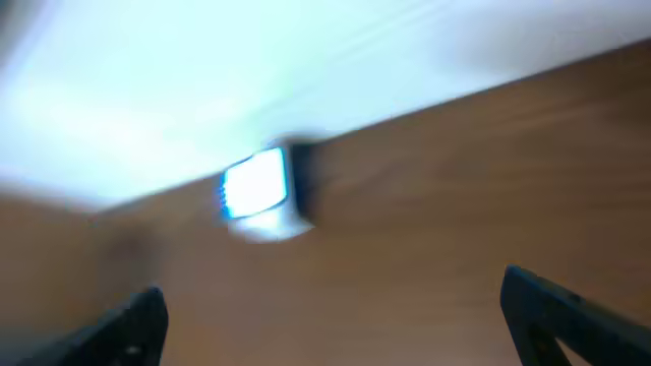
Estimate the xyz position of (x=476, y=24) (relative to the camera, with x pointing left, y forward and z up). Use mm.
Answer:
(-147, 313, 150)

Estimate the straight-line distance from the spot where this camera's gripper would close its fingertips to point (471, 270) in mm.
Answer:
300

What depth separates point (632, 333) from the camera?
0.061 m

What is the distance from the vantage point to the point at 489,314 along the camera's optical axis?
1.056 feet

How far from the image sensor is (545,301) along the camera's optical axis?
0.248 ft

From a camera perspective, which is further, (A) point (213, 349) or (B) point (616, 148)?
(A) point (213, 349)

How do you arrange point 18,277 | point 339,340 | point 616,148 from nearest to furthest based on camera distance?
1. point 616,148
2. point 339,340
3. point 18,277

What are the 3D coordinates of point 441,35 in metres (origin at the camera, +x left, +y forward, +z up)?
(-0.118, 0.326, 0.146)

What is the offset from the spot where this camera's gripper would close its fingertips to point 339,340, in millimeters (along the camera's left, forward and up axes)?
(-21, 313, -162)

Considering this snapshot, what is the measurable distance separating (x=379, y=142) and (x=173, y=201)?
0.531m

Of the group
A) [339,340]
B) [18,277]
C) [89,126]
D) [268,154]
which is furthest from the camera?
[18,277]

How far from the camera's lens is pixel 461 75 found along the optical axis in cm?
38.1

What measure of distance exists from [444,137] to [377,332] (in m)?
0.248

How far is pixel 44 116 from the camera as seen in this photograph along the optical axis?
0.511 m

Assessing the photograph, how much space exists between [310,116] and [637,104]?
35.1 centimetres

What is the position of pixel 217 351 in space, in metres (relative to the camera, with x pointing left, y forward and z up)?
(0.169, 0.525, -0.272)

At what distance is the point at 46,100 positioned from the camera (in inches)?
18.26

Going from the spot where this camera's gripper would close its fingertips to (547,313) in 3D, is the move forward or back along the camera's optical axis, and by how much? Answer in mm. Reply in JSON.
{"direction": "back", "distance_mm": 20}

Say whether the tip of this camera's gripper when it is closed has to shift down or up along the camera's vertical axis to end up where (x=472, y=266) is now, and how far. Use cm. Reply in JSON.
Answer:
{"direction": "down", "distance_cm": 5.5}

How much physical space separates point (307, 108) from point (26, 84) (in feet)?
1.221

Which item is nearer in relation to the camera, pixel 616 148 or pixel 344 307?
pixel 616 148

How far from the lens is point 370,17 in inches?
12.06

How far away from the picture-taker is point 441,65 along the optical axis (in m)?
0.367

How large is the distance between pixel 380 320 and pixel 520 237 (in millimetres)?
177

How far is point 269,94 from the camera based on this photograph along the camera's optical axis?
420 mm

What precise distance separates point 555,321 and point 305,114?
1.376ft

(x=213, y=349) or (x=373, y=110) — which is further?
(x=213, y=349)
